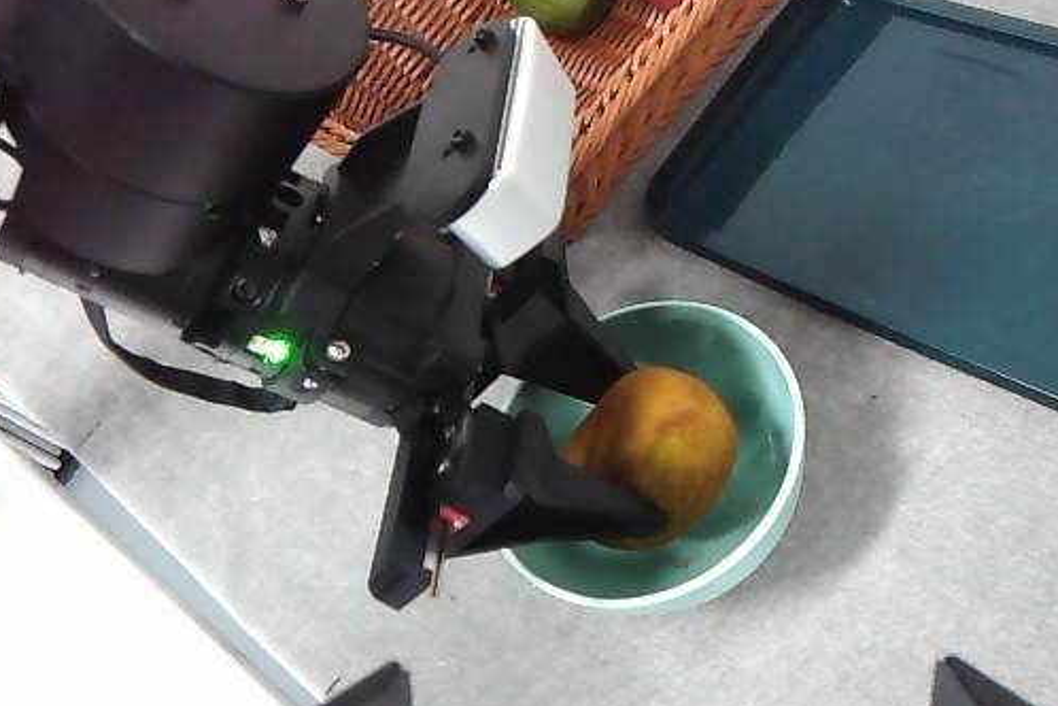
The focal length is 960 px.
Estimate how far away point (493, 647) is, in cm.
38.0
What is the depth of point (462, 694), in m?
0.376
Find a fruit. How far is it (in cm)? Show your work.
Location: (657, 447)
Endpoints: (597, 404), (707, 514)
Apparent size = √((707 - 597)² + (514 - 404)²) = 156 px
True size ≈ 5.3 cm
Distance = focal length · true size / apparent size = 960 · 5.3 / 156 = 32.6 cm
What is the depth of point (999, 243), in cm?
38.6
